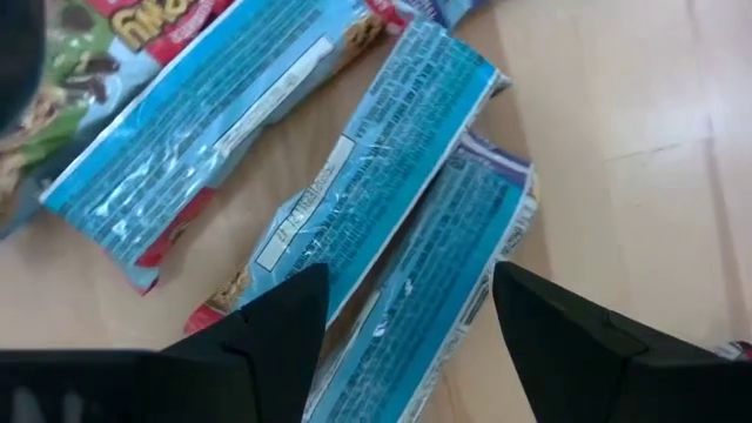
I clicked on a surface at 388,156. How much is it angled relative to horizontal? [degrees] Approx. 2 degrees
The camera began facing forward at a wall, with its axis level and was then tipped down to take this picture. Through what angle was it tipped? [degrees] Approx. 85 degrees
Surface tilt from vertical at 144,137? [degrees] Approx. 89 degrees
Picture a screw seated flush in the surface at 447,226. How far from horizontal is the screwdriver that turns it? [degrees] Approx. 86 degrees
